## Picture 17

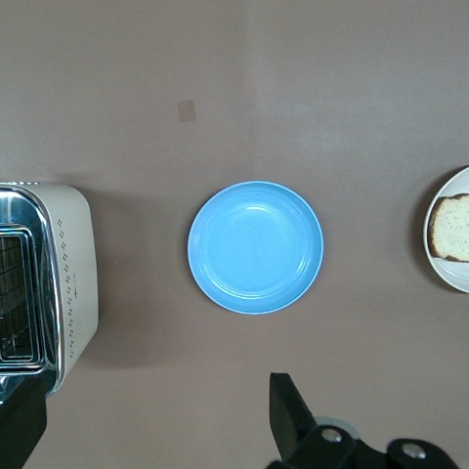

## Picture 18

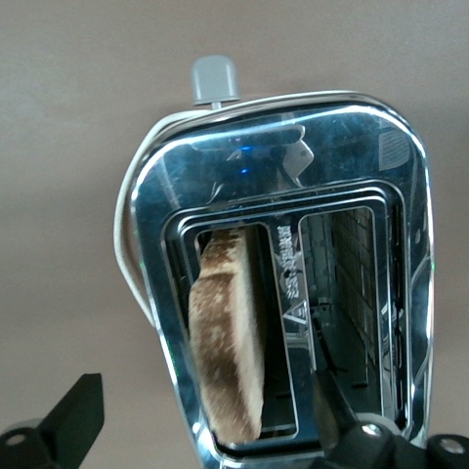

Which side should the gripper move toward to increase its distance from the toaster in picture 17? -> right
